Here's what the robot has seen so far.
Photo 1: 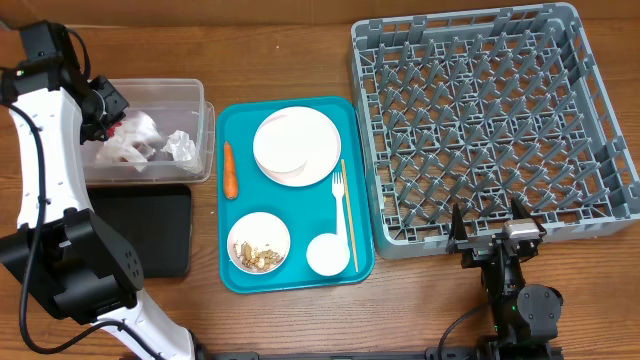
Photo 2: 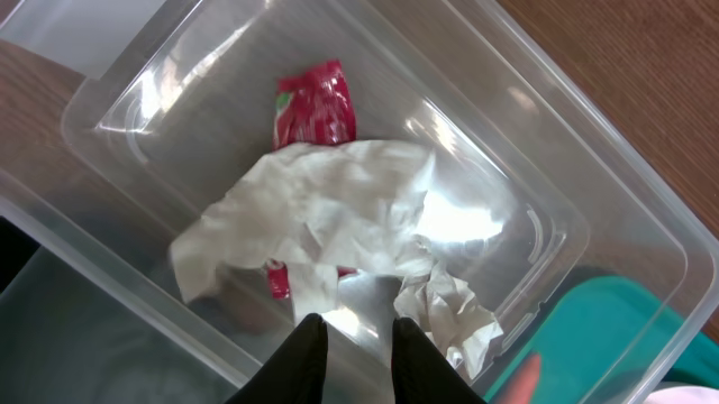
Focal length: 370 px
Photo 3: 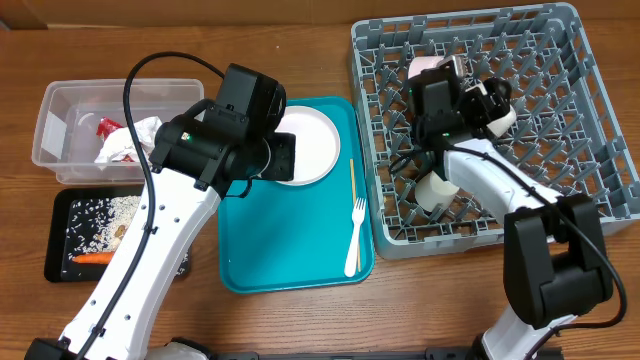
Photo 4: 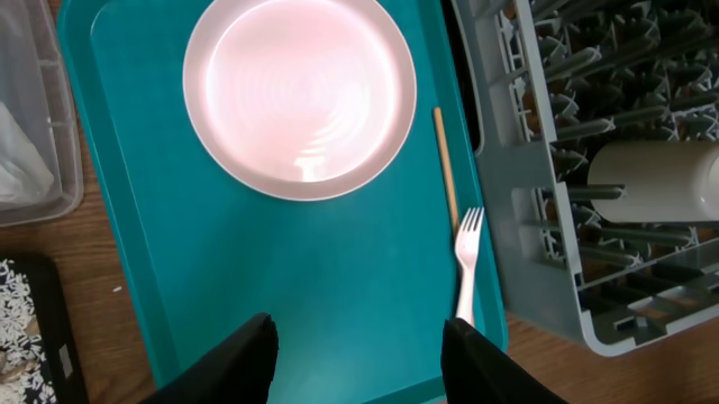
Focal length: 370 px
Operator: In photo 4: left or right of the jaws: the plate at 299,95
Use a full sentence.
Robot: For alignment with the plate at 299,95, the direction of travel is left.
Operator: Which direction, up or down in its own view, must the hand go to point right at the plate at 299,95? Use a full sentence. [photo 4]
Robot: In the gripper's camera frame, the direction toward the plate at 299,95 is up.
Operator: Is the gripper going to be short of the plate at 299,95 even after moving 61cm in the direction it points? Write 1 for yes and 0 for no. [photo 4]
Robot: 0
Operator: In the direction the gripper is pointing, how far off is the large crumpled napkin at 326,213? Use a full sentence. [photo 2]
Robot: The large crumpled napkin at 326,213 lies ahead of the gripper tips, along the gripper axis, by 11cm.
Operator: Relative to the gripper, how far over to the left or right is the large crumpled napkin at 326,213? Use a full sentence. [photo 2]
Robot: Compared with the fingertips, the large crumpled napkin at 326,213 sits off to the side by 2cm left.
